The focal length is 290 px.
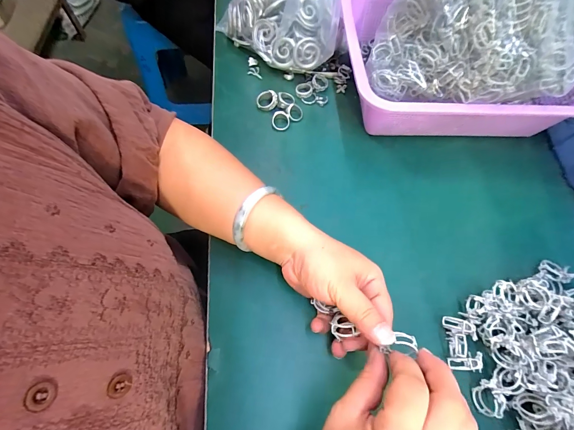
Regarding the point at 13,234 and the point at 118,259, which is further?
the point at 118,259

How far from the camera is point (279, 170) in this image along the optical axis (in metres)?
0.371

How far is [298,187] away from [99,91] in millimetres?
218

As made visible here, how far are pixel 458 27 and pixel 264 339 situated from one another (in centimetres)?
36.0

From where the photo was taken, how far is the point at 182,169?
0.915 feet

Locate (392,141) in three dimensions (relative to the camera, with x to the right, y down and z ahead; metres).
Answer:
(0.142, -0.098, 0.387)

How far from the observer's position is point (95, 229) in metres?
0.185

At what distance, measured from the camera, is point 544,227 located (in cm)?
34.3

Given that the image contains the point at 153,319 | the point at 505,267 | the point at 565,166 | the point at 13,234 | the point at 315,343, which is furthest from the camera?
the point at 565,166

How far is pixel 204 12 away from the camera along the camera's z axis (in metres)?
0.688

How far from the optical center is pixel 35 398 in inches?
5.58

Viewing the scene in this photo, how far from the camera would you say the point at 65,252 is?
0.165 m

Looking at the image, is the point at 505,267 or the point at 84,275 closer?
the point at 84,275

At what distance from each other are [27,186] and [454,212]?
384 mm

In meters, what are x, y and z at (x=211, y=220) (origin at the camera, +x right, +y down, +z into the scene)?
(-0.075, 0.006, 0.293)

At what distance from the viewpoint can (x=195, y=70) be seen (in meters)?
1.426

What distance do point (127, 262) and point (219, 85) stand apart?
12.05 inches

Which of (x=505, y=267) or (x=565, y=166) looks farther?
(x=565, y=166)

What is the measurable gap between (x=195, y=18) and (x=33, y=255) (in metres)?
0.717

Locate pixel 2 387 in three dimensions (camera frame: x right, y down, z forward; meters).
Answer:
(-0.128, 0.078, 0.134)

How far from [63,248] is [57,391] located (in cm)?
7.3

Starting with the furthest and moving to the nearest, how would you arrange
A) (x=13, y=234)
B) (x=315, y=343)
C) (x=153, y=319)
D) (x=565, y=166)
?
(x=565, y=166), (x=315, y=343), (x=153, y=319), (x=13, y=234)

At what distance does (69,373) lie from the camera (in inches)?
6.10
